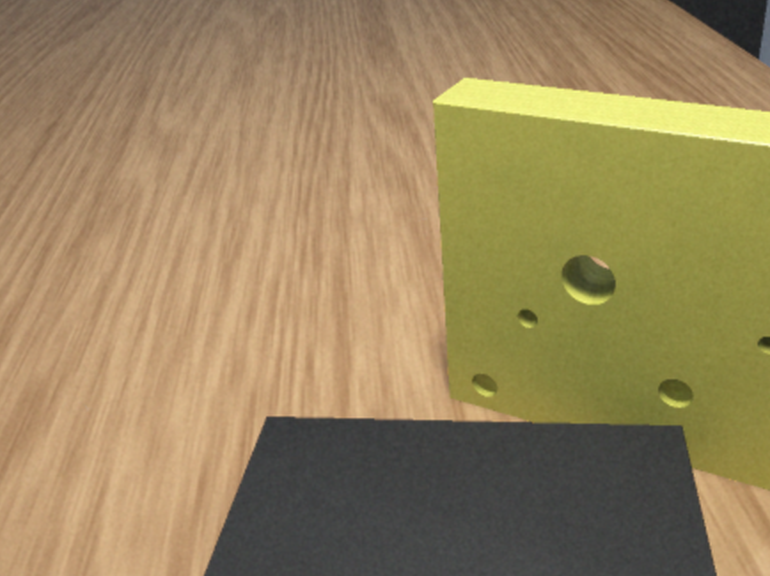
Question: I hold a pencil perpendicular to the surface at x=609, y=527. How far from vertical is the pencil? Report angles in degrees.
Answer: 0°

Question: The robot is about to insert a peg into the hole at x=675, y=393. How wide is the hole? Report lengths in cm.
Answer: 1.4 cm

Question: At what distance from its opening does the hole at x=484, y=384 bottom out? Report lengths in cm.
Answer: 0.4 cm

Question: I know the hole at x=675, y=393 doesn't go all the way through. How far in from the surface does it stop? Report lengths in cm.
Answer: 0.4 cm

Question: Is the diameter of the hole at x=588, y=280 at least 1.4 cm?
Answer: yep

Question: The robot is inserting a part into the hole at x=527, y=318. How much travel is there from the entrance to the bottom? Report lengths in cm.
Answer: 0.6 cm

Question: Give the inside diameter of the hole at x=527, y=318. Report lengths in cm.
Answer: 0.9 cm

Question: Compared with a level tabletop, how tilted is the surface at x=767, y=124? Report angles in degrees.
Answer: 0°

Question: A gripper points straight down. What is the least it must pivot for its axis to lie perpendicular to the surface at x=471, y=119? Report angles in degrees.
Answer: 90°

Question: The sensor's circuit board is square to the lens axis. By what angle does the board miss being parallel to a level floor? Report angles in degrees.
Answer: 58°

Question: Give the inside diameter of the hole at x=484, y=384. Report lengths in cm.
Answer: 1.3 cm

